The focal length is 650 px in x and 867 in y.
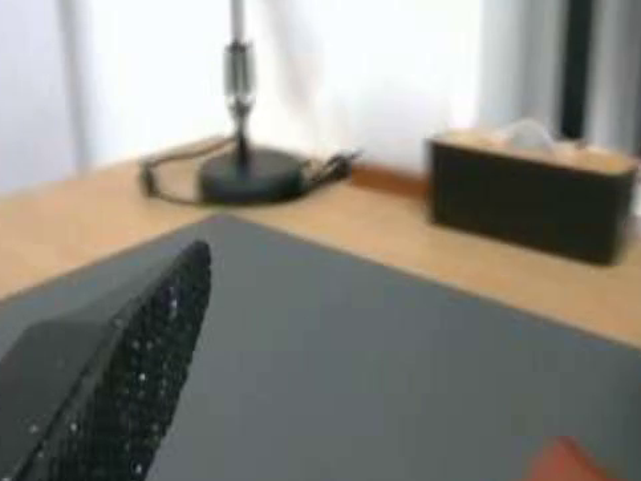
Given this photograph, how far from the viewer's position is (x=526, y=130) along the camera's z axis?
0.70 metres

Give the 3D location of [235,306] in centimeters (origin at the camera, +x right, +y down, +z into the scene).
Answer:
(-7.3, 4.6, 61.1)

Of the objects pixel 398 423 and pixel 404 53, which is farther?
pixel 404 53

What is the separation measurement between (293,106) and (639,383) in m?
0.66

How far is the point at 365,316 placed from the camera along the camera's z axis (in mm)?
578

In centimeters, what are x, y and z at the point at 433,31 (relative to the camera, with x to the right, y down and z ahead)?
(14.6, -19.8, 80.6)

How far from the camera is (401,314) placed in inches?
22.80

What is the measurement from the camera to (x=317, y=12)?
3.122 feet

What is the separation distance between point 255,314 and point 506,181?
0.961ft

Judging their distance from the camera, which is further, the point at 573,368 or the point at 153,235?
the point at 153,235

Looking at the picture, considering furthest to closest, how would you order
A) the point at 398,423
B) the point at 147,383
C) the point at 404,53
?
1. the point at 404,53
2. the point at 398,423
3. the point at 147,383

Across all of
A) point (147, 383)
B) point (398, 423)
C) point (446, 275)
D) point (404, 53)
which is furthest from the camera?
point (404, 53)

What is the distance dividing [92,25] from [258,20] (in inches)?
16.56

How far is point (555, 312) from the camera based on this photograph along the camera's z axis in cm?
56.9

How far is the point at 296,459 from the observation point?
42.3 centimetres

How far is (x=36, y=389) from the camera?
0.287ft

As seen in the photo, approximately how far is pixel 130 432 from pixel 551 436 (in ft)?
1.26

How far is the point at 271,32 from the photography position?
101.4 cm

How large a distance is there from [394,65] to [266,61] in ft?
0.84

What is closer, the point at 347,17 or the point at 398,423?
the point at 398,423

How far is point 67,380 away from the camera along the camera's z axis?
0.09 metres

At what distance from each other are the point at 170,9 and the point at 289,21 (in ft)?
0.86

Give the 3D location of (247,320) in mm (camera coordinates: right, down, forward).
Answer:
(-60, 54, 585)
